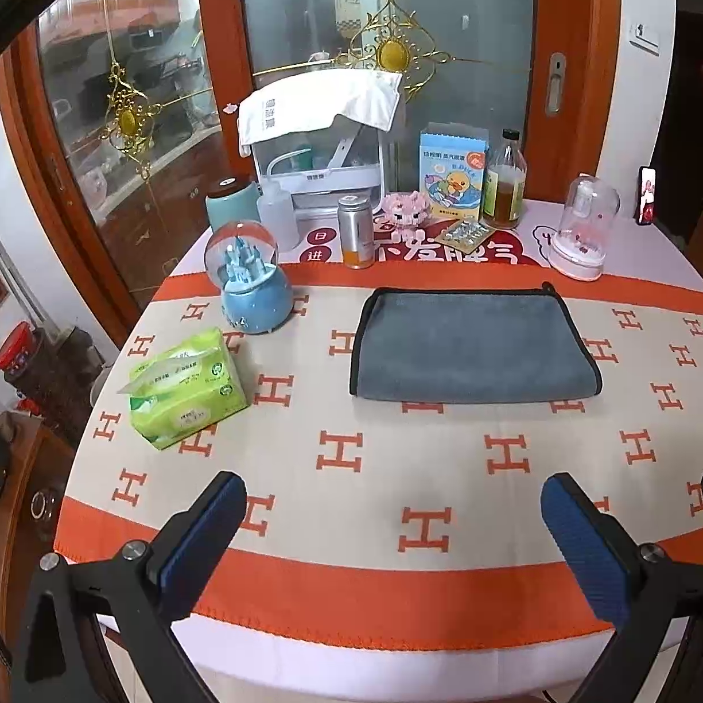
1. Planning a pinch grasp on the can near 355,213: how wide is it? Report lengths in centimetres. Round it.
5
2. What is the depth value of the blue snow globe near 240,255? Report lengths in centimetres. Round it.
40
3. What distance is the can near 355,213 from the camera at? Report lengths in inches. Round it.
19
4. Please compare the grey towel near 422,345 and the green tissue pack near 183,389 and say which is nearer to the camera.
green tissue pack
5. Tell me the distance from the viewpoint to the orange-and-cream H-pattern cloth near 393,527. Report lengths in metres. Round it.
0.31
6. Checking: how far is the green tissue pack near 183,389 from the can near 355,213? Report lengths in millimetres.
334
